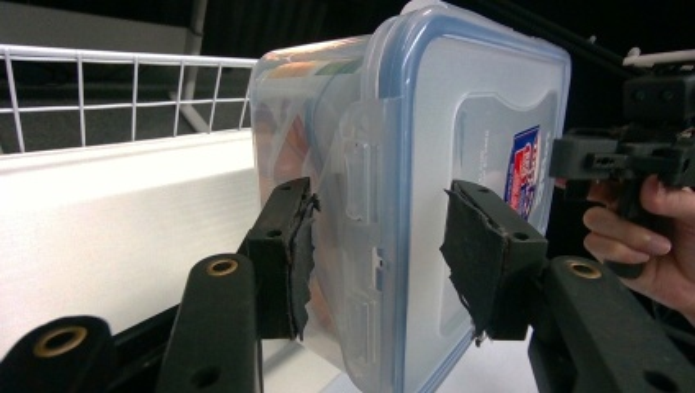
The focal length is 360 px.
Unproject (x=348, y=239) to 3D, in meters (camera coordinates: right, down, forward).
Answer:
(0.001, 0.014, 0.112)

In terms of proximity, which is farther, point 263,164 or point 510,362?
point 510,362

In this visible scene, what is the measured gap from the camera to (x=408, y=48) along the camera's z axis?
0.287 feet

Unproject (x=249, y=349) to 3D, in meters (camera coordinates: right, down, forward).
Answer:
(-0.014, 0.023, 0.052)

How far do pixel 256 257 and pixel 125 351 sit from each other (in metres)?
0.028

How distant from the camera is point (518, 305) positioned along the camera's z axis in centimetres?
7.8

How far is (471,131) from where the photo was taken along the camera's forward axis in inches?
5.53

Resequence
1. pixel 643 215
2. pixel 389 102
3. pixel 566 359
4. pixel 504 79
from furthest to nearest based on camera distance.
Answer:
pixel 643 215 → pixel 504 79 → pixel 389 102 → pixel 566 359

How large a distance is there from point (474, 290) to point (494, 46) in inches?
4.10

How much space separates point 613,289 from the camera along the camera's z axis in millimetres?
63

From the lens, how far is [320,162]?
0.119 m

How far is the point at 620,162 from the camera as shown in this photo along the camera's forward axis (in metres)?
0.209

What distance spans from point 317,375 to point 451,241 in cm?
28.9

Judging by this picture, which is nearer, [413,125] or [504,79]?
[413,125]

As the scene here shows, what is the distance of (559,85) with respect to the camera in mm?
229

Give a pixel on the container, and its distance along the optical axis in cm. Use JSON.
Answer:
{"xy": [425, 164], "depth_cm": 10.4}

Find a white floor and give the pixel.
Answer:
[107,221]

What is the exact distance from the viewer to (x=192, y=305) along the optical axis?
0.060 metres

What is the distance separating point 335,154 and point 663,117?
26.7cm
